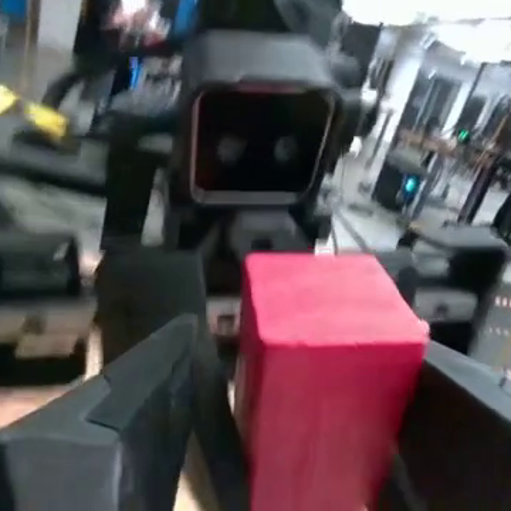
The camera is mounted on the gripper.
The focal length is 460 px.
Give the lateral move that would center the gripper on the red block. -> right 5 millimeters
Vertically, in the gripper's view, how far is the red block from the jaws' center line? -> up 15 millimeters
